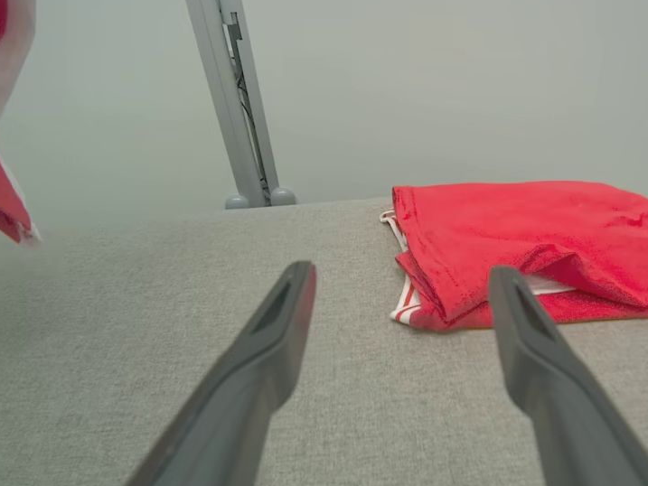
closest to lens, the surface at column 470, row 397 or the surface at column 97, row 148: The surface at column 470, row 397.
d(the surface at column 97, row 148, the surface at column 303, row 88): 0.321 m.
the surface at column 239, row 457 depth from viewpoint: 0.069 m.
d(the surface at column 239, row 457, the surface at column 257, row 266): 0.269 m.
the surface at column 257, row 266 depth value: 0.335 m.
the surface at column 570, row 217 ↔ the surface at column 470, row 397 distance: 0.160 m.
